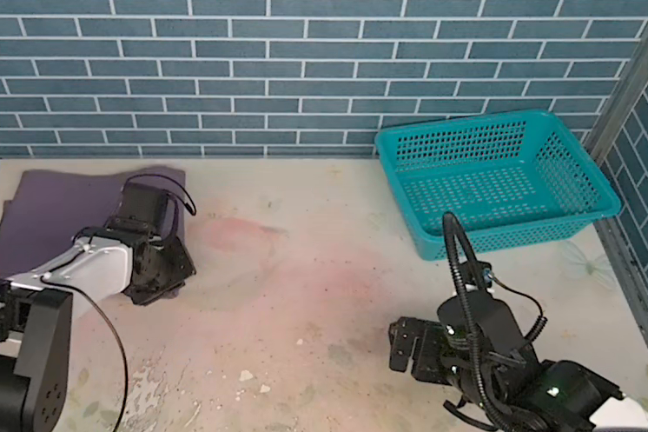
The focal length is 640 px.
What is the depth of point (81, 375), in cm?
95.2
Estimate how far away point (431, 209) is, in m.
1.17
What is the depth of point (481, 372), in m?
0.60
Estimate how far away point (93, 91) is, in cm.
114.5
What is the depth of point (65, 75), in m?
1.12
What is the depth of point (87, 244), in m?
0.71
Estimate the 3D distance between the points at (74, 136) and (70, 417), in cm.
55.6
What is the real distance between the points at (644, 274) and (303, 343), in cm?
62.9
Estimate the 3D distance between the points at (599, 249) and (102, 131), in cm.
93.2
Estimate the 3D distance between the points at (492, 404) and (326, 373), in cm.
38.7
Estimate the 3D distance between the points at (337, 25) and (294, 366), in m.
0.55
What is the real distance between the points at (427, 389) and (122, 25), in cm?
74.1
